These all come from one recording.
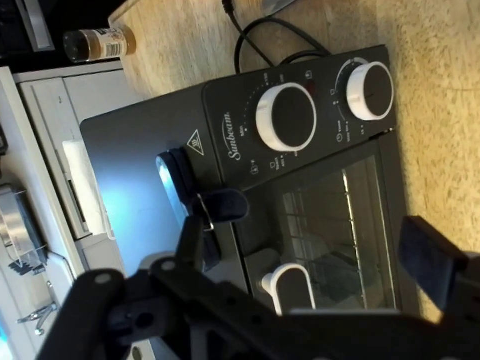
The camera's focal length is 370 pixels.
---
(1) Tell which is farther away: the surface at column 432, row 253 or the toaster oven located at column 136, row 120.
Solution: toaster oven located at column 136, row 120
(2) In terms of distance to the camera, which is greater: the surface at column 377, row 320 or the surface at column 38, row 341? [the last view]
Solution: surface at column 38, row 341
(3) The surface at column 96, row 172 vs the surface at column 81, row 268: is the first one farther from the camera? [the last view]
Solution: Nope
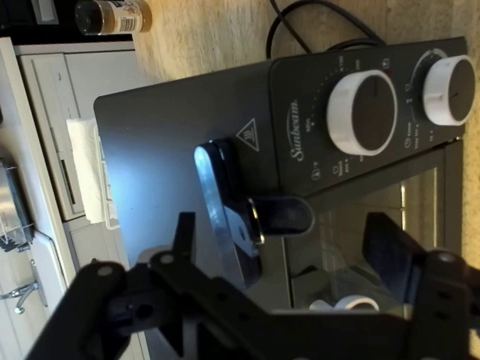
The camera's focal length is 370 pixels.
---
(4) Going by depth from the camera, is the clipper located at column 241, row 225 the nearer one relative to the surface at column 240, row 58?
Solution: Yep
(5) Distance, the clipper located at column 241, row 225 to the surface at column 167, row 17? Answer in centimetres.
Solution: 42.1
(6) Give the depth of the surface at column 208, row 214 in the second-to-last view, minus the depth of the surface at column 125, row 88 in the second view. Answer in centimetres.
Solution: -117.4
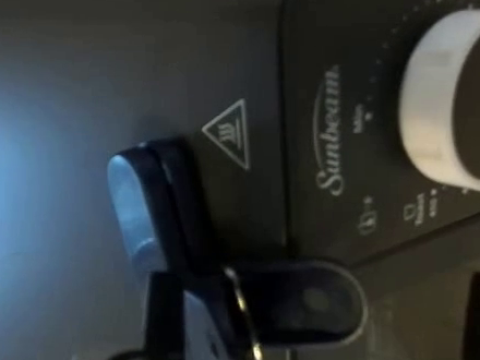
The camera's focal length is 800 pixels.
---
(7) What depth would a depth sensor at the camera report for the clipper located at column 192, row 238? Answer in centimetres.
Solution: 18.7
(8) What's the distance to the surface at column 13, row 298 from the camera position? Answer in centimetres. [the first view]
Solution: 166.2
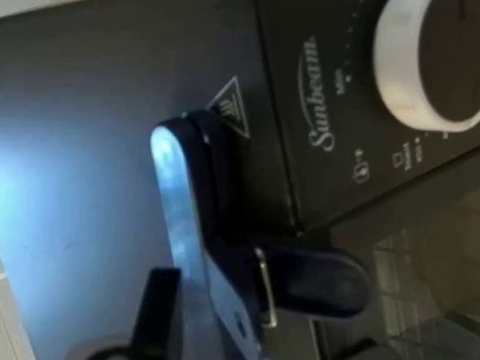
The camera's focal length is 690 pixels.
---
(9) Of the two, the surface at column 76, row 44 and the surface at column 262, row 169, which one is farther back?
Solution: surface at column 76, row 44
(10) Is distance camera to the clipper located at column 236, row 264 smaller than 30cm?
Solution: Yep
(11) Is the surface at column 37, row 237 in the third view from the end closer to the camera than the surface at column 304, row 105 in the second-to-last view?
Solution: Nope
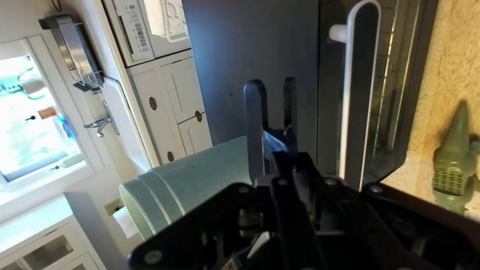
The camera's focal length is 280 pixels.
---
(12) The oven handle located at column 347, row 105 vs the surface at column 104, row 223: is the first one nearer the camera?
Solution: Yep
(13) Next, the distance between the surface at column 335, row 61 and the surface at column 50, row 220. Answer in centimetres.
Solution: 185.7
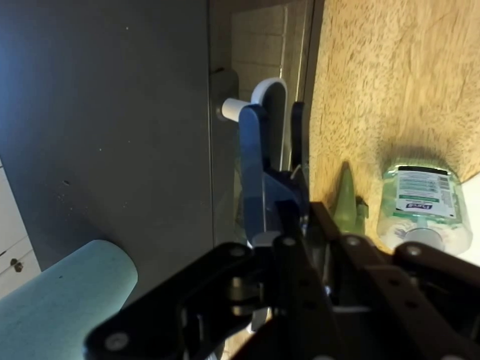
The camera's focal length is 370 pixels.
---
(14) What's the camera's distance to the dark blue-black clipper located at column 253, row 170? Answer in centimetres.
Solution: 17.6
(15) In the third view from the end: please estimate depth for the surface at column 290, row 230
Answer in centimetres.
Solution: 17.6
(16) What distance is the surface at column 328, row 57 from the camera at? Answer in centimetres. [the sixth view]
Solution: 35.6
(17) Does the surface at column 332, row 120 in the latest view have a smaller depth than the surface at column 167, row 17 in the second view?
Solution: Yep
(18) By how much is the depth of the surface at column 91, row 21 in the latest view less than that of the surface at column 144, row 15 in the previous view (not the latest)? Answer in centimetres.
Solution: 107.5
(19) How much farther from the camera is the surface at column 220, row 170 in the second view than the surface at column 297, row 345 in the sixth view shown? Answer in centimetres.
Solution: 11.2
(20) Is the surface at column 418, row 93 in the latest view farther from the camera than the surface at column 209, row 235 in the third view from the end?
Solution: Yep
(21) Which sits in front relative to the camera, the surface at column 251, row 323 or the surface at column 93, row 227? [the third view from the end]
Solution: surface at column 251, row 323
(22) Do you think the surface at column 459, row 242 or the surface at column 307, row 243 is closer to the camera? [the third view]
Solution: surface at column 307, row 243
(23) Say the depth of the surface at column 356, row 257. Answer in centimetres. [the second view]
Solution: 22.4
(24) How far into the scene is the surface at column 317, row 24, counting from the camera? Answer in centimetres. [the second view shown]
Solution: 35.4
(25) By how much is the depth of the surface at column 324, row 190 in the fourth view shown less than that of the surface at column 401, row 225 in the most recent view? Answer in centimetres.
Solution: 13.3
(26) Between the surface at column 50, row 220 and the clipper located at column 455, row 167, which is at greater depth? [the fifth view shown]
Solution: surface at column 50, row 220
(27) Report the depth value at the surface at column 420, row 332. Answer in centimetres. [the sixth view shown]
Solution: 7.8
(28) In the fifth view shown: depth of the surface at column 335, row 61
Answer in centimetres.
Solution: 22.8
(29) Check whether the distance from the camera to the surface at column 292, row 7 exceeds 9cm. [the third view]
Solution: Yep
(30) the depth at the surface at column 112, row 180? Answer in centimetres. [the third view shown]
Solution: 19.2
